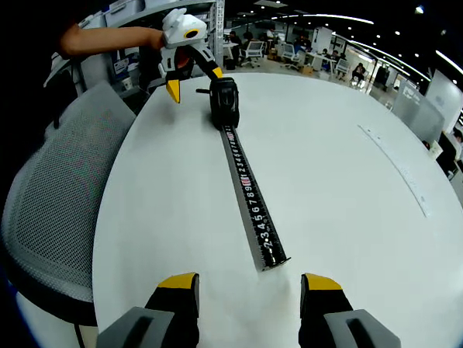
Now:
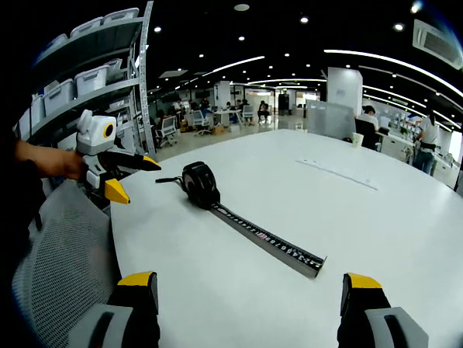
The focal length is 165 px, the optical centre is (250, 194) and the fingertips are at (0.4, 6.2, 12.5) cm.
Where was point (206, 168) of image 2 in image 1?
[233, 85]
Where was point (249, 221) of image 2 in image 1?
[246, 159]
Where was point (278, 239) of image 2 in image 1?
[258, 195]
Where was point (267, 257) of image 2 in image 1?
[233, 210]
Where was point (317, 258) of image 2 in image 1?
[280, 250]
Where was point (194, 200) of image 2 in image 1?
[212, 116]
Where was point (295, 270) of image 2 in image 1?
[249, 247]
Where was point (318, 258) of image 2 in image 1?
[282, 251]
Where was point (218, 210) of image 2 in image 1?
[226, 134]
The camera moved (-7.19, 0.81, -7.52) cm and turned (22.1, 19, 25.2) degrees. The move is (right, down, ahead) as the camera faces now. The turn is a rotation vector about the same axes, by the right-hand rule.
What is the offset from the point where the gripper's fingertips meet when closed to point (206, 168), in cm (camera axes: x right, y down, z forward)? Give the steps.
Match in image 1: (233, 85)
Lens distortion: too large to triangulate
Depth by eye ≈ 31.6 cm
Right of the camera ≈ -8.7 cm
Down from the camera ≈ -5.2 cm
Offset = (right, down, depth) − fingertips = (-8.7, -5.2, 31.6) − (0.4, 6.2, 12.5) = (-9.1, -11.4, 19.1) cm
Would the fingertips close on that exact spot? no
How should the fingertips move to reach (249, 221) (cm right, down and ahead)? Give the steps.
Match in image 1: (246, 159)
Lens distortion: small
Corrected for the turn = (246, 159) rotated by (-22.1, -19, -25.2) degrees = (188, 240)
Parallax in x = 188 − 249 = -61 px
Pixels from centre = 188 − 250 = -62 px
Depth = (focal length × move right − pixels from centre × move ahead) ÷ parallax = (165 × (-7.19) − (-62) × (-7.52)) ÷ (-61) = (-1186.35 − 466.24) ÷ (-61) = -1652.59 ÷ (-61) = 27.1 cm
Right of the camera ≈ -0.2 cm
Down from the camera ≈ 4.6 cm
Offset = (right, down, depth) − fingertips = (-0.2, 4.6, 27.1) − (0.4, 6.2, 12.5) = (-0.6, -1.6, 14.6) cm
Would the fingertips close on that exact spot? no
